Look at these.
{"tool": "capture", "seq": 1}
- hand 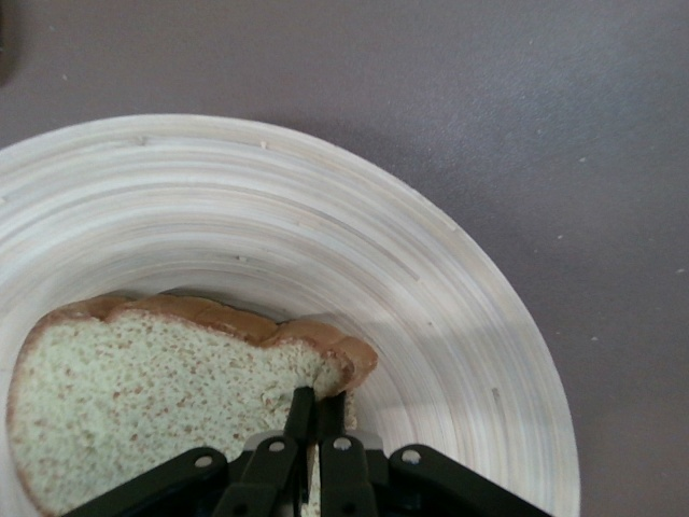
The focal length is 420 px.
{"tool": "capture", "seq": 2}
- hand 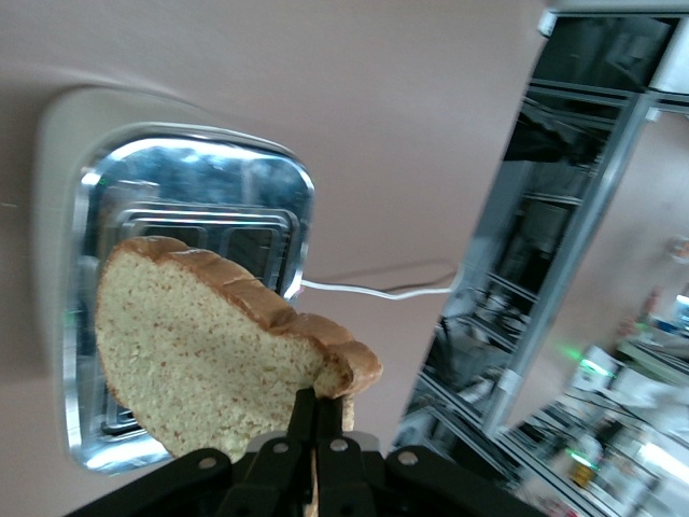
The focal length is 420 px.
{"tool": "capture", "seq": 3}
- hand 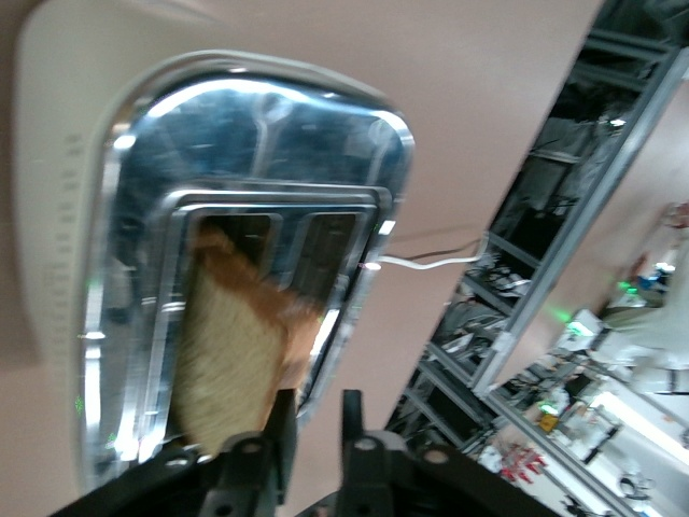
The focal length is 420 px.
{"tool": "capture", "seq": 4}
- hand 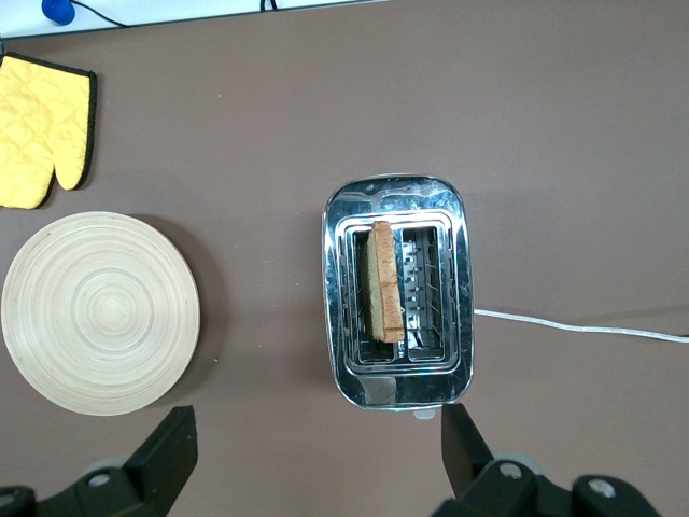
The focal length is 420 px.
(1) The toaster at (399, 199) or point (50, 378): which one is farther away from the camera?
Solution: Point (50, 378)
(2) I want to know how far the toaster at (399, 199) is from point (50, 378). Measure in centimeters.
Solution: About 59 cm
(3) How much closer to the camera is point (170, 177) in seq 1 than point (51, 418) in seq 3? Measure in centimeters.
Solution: 22 cm
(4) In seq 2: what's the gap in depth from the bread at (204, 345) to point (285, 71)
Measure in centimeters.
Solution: About 26 cm
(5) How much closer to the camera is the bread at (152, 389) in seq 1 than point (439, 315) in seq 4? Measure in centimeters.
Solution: 30 cm
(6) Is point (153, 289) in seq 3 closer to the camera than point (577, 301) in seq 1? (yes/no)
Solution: Yes
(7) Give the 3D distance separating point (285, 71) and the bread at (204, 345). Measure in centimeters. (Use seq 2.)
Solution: About 35 cm
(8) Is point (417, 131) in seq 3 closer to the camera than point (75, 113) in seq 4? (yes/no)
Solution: Yes
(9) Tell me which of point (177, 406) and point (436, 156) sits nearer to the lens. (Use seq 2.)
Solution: Point (177, 406)
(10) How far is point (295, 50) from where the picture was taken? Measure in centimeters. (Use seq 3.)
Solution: About 33 cm
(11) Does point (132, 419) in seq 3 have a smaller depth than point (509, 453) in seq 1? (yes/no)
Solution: No
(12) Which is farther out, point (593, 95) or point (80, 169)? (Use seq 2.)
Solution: Point (593, 95)
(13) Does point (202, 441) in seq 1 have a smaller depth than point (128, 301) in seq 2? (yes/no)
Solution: Yes
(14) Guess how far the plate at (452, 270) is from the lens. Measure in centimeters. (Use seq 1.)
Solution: About 14 cm
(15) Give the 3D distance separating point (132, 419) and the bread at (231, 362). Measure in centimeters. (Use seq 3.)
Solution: About 5 cm
